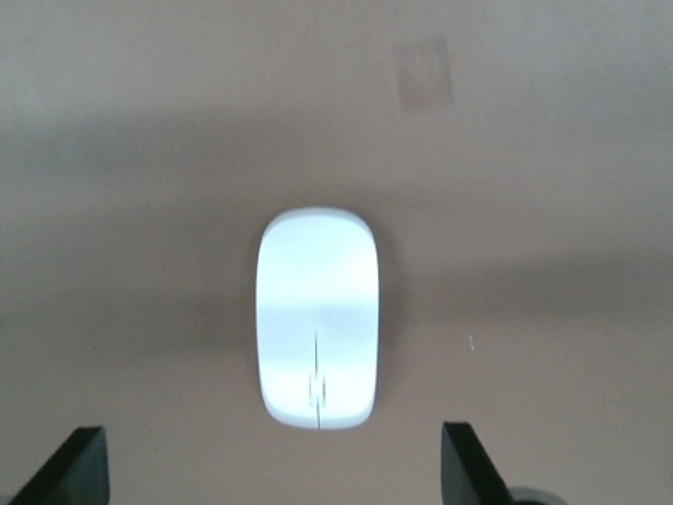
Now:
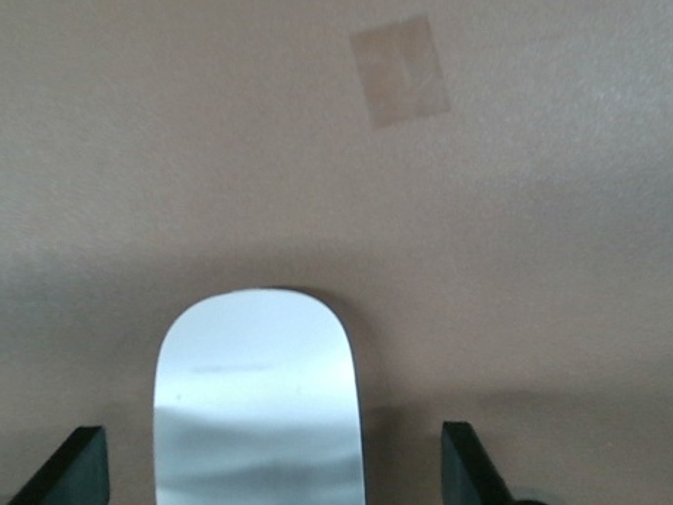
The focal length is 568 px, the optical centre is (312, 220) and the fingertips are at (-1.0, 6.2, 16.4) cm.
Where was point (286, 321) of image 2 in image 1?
[339, 239]
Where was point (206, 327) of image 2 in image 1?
[288, 239]
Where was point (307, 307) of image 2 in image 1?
[355, 228]
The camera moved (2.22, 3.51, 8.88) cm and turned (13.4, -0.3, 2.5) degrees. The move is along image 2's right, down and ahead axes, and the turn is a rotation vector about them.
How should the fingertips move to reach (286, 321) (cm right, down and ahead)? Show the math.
Match in image 1: (339, 239)
Lens distortion: small
Without the rotation = (339, 239) rotated by (-13.4, 0.3, -2.5) degrees = (347, 374)
Shift in x = 347 − 286 = 61 px
Pixels from centre = 347 − 312 = 35 px
Depth = (focal length × move right − pixels from centre × move ahead) / shift = (568 × 2.22 − 35 × 8.88) / 61 = (1260.96 − 310.8) / 61 = 950.16 / 61 = 15.6 cm
Right of the camera = (x − centre x) × depth / focal length = (286 − 312) × 15.6 / 568 = -0.7 cm
Down from the camera = (y − centre y) × depth / focal length = (321 − 220) × 15.6 / 568 = 2.8 cm
From the fingertips = (right, down, depth) − fingertips = (-0.7, 2.8, 15.6) − (-1.0, 6.2, 16.4) = (0.3, -3.4, -0.8) cm
Between the fingers? no
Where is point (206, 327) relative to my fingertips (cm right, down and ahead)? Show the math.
Match in image 1: (288, 239)
Lens distortion: small
Without the rotation = (288, 239) rotated by (-13.4, 0.3, -2.5) degrees = (294, 377)
Shift in x = 294 − 206 = 88 px
Pixels from centre = 294 − 312 = -18 px
Depth = (focal length × move right − pixels from centre × move ahead) / shift = (568 × 2.22 − (-18) × 8.88) / 88 = (1260.96 − (-159.84)) / 88 = 1420.8 / 88 = 16.1 cm
Right of the camera = (x − centre x) × depth / focal length = (206 − 312) × 16.1 / 568 = -3.0 cm
Down from the camera = (y − centre y) × depth / focal length = (327 − 220) × 16.1 / 568 = 3.0 cm
From the fingertips = (right, down, depth) − fingertips = (-3.0, 3.0, 16.1) − (-1.0, 6.2, 16.4) = (-2.0, -3.2, -0.3) cm
Between the fingers? no
